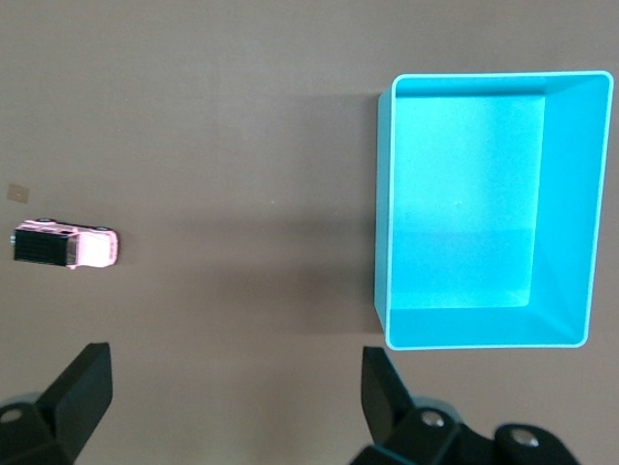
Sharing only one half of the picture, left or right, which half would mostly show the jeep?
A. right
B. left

B.

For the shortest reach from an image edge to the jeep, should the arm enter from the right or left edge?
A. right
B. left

B.

